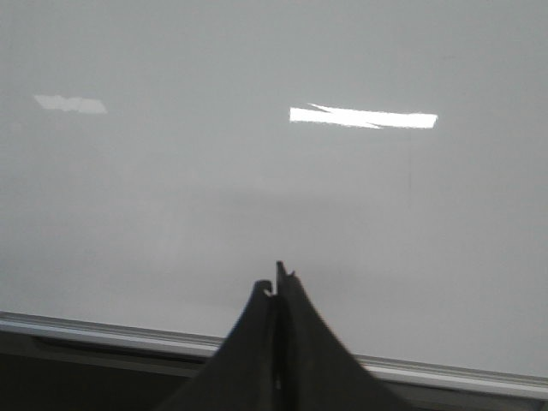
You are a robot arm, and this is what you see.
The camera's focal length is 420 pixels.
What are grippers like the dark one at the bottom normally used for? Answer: It is used for grasping and holding objects.
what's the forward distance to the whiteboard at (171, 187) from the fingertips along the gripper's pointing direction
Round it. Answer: 24 cm
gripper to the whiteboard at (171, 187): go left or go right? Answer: left
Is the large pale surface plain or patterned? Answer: Plain and unmarked
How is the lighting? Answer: The image is dim, with bright light reflections on the pale surface.
